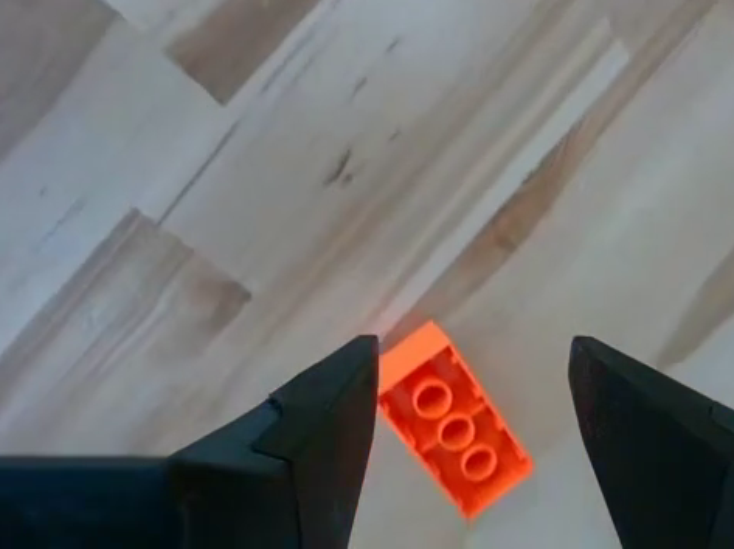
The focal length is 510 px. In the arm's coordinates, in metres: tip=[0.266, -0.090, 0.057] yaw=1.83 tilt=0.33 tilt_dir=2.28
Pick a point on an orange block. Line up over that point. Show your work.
Orange block: at (449, 424)
Going straight down, the gripper lands at: (404, 288)
Offset right in the picture ≈ 0.011 m
Offset up in the picture ≈ -0.044 m
Picture right, in the arm's axes = (cos(yaw), sin(yaw)) = (cos(1.83), sin(1.83)) = (-0.256, 0.967)
Picture up, in the arm's axes = (-sin(yaw), cos(yaw)) = (-0.967, -0.256)
Move = offset right · picture right + offset up · picture up = 0.011 · (-0.256, 0.967) + (-0.044) · (-0.967, -0.256) = (0.040, 0.022) m
New position = tip + move = (0.266, -0.090) + (0.040, 0.022) = (0.306, -0.068) m
Length of the move = √(0.040² + 0.022²) = 0.046 m
Lined up to begin with (within 0.02 m)? 0.046 ≥ 0.02, so no
